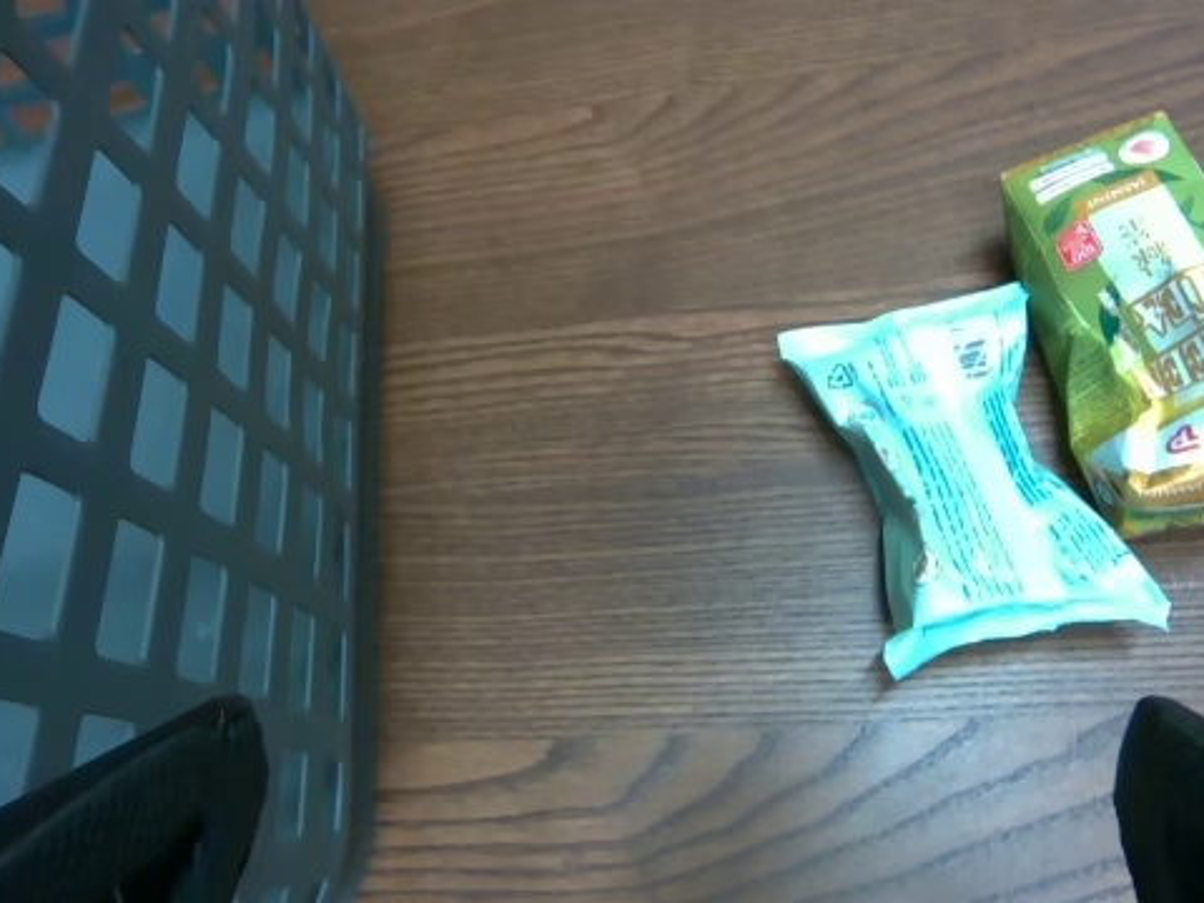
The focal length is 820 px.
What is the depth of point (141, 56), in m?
0.183
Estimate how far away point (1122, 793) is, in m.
0.085
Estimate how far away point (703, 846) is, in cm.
25.4
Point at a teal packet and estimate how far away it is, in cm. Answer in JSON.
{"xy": [1009, 565], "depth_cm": 23.7}
